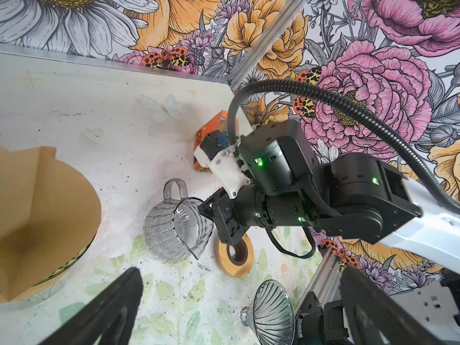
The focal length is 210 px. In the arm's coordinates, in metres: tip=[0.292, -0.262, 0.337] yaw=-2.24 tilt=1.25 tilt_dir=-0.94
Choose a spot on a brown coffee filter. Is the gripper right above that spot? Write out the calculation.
Brown coffee filter: pixel (21, 223)
Spot straight below the gripper: (99, 325)
Gap right in the picture ≈ -0.112 m
Gap up in the picture ≈ 0.061 m
Picture right, in the arm's axes = (cos(yaw), sin(yaw)) = (cos(-2.24), sin(-2.24)) = (-0.620, -0.784)
Picture up, in the arm's axes = (-sin(yaw), cos(yaw)) = (0.784, -0.620)
Move = gap right × picture right + gap up × picture up = -0.112 × (-0.620, -0.784) + 0.061 × (0.784, -0.620) = (0.117, 0.050) m
New position = tip + move = (0.292, -0.262) + (0.117, 0.050) = (0.409, -0.212) m
Distance to move = √(0.117² + 0.050²) = 0.127 m
Lined up (within 0.02 m)? 0.127 ≥ 0.02, so no
